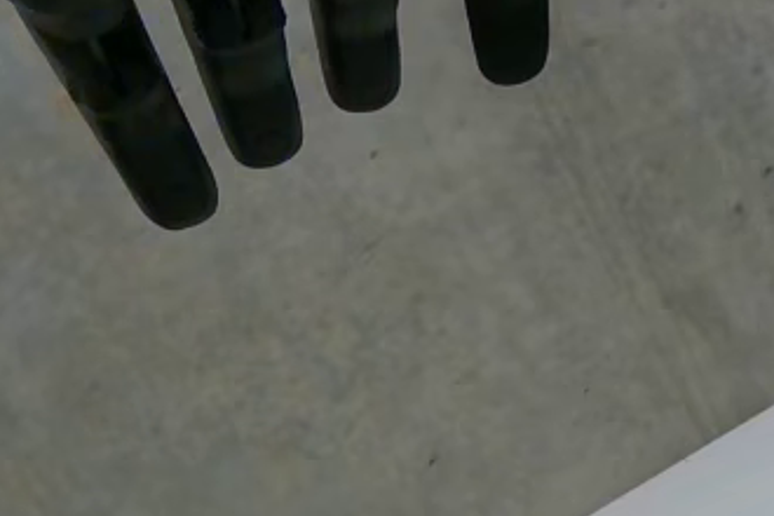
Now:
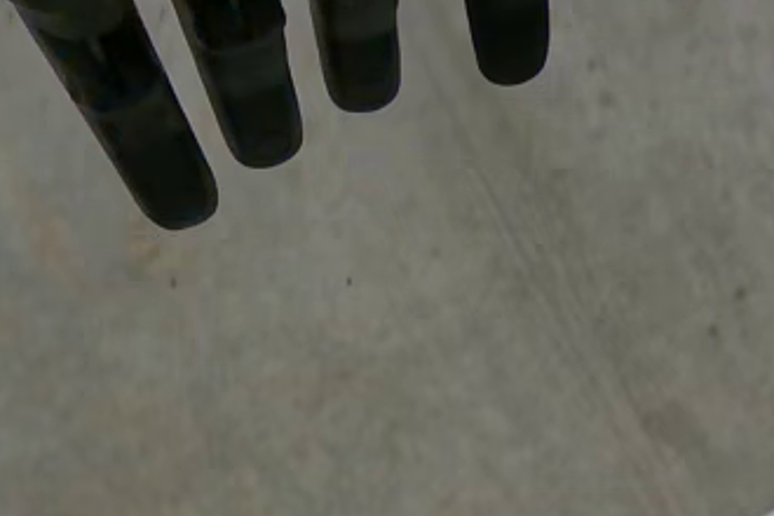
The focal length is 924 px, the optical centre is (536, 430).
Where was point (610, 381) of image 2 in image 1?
[634, 258]
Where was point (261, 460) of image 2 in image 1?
[285, 331]
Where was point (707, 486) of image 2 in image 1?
[727, 367]
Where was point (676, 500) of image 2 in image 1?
[697, 380]
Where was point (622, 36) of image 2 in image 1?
out of view
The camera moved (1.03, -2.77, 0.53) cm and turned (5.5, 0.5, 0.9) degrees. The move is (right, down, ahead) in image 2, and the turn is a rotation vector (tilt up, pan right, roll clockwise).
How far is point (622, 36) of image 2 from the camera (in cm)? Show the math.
In image 1: out of view, so can't triangulate
Depth by eye ~ 72.6 cm
